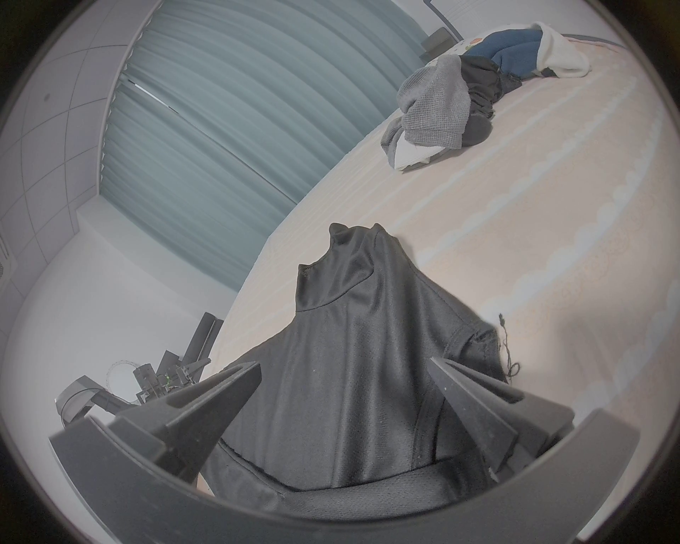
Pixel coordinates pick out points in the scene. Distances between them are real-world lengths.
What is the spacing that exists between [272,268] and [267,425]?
0.516 metres

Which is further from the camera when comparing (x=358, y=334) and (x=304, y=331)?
(x=304, y=331)

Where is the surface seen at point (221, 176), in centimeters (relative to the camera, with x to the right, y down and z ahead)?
(-103.2, -83.8, 132.6)

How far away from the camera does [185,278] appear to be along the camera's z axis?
1900mm

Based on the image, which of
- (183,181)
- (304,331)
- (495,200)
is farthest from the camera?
(183,181)

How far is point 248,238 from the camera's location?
1781 millimetres

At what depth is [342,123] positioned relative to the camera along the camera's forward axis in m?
1.090

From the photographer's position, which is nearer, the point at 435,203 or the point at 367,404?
the point at 367,404

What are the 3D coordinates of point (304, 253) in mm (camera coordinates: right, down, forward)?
(-85, -45, 441)

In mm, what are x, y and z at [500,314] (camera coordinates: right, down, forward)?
(101, 26, 91)

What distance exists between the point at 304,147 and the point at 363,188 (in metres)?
1.141

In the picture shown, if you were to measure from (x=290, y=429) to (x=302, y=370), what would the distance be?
68 millimetres

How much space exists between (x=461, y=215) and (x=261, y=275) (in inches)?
28.83

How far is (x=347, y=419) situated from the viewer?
0.119 m

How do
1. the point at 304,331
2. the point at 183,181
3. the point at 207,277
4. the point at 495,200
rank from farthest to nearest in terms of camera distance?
the point at 207,277
the point at 183,181
the point at 304,331
the point at 495,200

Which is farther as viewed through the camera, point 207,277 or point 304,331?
point 207,277

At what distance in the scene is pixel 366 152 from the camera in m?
0.620

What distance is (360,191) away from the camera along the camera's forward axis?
1.314 feet

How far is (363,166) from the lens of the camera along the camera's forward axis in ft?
1.652

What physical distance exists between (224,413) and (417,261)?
179 mm

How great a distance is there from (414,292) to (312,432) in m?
0.158

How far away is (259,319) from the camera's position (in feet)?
1.391

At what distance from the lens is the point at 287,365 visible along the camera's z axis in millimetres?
225
